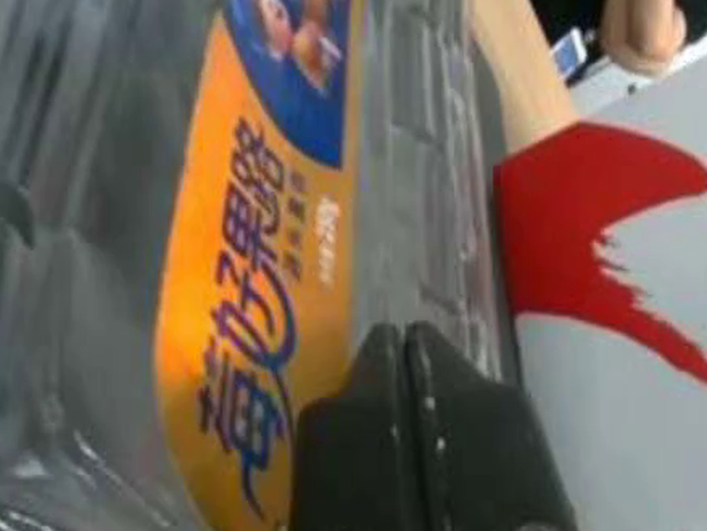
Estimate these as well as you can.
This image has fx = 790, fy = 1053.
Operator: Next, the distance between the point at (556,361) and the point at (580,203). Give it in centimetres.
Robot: 5.6 centimeters
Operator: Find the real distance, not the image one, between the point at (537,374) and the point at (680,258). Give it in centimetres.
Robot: 7.0 centimeters
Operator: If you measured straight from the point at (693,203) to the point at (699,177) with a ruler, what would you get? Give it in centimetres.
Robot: 0.9 centimeters
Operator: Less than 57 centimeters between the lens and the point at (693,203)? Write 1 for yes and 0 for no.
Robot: 1
